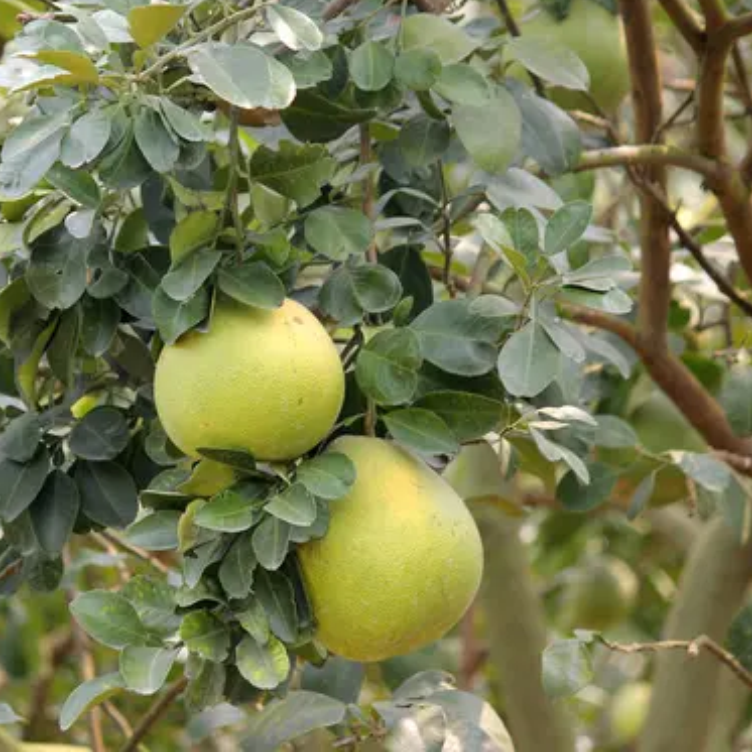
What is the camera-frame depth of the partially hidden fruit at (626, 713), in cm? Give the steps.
Edges: (634, 681), (619, 745)
True span parallel to the image plane ≈ 10.2 cm
Span in the image = √((634 − 619)² + (745 − 681)²) = 66 px
Focal length ≈ 3680 px
Distance = focal length × true span / span in the image = 3680 × 10.2 / 66 = 568.7 cm
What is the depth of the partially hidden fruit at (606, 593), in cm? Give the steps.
Edges: (563, 593), (639, 593)
True span parallel to the image plane ≈ 10.8 cm
Span in the image = 639 − 563 = 76 px
Distance = focal length × true span / span in the image = 3680 × 10.8 / 76 = 522.9 cm
